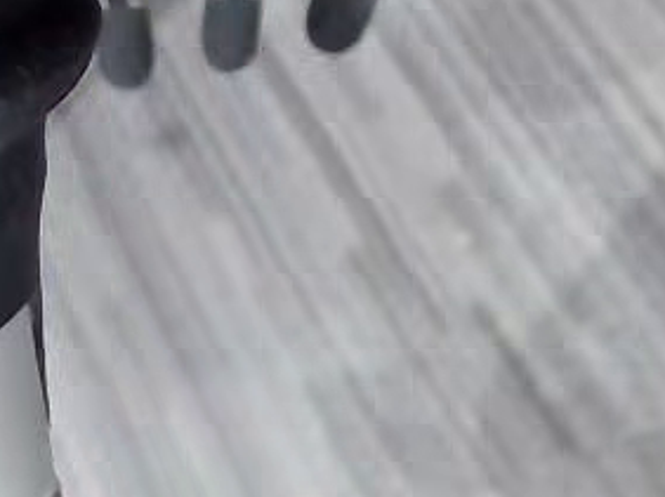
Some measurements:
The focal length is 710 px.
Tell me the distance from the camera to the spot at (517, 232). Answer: 595 millimetres.
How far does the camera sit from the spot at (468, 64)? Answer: 600 millimetres.
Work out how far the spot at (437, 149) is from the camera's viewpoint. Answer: 617 millimetres.
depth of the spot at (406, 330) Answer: 639 millimetres.
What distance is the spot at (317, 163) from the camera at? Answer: 668 millimetres.
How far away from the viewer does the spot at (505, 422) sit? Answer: 607 millimetres.
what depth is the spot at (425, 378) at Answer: 634 millimetres.
